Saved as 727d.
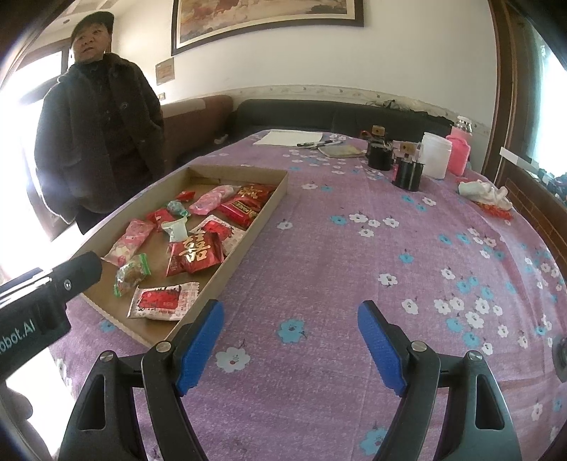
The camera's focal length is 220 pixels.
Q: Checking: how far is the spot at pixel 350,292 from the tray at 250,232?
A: around 0.114 metres
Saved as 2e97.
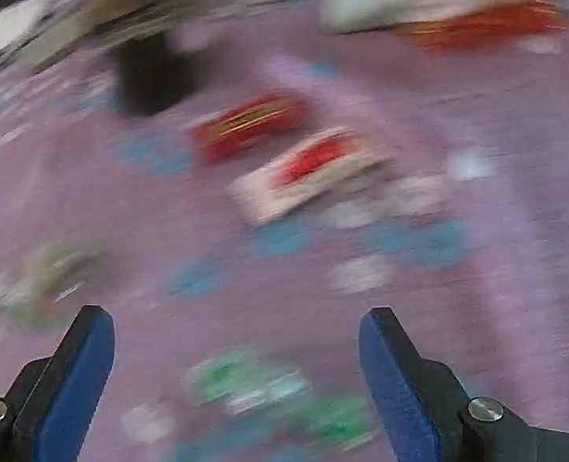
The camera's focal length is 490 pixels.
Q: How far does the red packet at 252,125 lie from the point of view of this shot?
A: around 0.272 metres
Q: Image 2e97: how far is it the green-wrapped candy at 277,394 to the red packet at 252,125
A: around 0.152 metres
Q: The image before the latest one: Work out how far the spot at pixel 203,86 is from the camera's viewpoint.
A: around 1.631 metres
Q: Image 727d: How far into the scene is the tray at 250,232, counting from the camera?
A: around 0.218 metres
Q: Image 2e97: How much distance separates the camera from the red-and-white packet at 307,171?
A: around 0.248 metres
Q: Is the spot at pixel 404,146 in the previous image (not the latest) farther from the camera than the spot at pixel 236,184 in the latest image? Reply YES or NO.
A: YES
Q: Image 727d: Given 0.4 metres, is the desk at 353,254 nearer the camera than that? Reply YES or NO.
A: YES
